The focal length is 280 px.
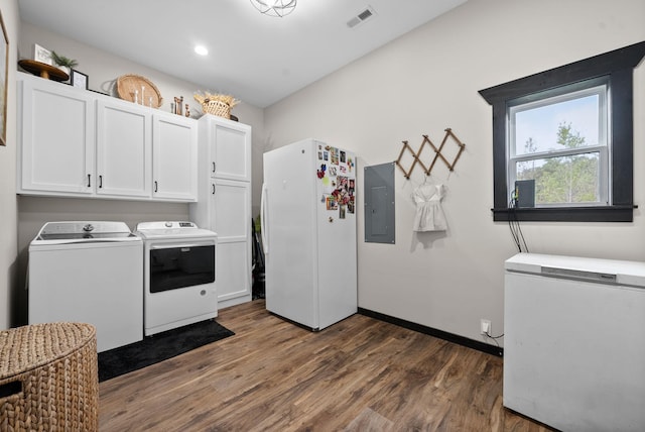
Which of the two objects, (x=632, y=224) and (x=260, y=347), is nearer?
(x=632, y=224)

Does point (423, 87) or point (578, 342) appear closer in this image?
point (578, 342)

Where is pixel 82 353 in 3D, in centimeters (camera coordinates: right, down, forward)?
(-87, 50, 100)

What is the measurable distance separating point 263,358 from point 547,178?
2.51 m

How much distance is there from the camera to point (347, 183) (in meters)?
2.94

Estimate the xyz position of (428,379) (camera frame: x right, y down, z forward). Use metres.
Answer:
(0.71, 1.09, 1.84)

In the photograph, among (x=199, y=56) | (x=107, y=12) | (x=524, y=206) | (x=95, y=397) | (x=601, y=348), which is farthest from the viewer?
(x=199, y=56)

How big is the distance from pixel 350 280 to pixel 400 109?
1.81 meters

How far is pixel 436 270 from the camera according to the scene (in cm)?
244

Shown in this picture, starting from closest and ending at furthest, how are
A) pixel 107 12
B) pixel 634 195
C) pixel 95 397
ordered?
pixel 95 397
pixel 634 195
pixel 107 12

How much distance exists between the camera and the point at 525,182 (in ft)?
6.59

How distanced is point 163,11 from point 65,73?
103cm

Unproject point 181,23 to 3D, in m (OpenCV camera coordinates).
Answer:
(-1.27, -1.74, 2.49)

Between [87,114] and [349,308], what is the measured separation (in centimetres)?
312

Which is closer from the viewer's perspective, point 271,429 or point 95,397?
point 95,397

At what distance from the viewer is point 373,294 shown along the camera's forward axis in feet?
9.59

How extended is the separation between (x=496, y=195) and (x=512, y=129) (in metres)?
0.55

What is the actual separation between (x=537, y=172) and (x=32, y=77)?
159 inches

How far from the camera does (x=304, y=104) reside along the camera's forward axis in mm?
3678

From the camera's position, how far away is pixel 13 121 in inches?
80.7

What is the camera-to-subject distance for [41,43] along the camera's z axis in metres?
2.54

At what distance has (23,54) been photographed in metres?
2.42

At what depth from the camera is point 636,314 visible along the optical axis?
122cm
